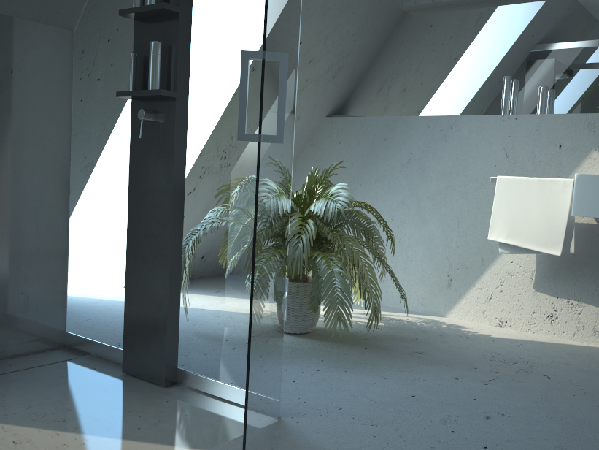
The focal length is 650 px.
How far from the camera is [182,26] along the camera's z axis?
2.31 m

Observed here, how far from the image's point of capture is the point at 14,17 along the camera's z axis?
2.58 meters

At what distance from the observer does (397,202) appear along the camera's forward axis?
13.6 ft

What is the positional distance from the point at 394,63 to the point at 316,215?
4.91 feet

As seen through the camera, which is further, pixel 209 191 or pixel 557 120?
pixel 557 120

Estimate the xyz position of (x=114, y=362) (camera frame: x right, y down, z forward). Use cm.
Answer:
(-76, 57, 266)

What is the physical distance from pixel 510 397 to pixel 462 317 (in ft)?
4.65

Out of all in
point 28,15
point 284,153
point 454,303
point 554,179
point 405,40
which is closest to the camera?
point 284,153

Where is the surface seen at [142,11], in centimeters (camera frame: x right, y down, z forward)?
(-56, -76, 231)

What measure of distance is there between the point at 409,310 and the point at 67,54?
2488 mm

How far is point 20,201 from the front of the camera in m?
2.66

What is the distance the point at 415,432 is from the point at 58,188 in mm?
1783

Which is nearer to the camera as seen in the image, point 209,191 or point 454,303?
point 209,191

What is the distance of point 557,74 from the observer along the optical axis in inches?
143

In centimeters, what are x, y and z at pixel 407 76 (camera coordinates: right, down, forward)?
(70, -97, 421)

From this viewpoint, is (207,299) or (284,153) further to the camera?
(207,299)

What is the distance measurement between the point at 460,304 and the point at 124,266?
213 cm

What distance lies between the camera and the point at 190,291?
2384mm

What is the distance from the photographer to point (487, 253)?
378 centimetres

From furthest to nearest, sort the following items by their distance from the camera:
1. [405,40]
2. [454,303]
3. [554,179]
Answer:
[405,40]
[454,303]
[554,179]

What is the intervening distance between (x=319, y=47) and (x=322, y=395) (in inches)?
89.5

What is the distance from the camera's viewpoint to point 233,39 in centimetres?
223

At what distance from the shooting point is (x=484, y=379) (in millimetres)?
2697
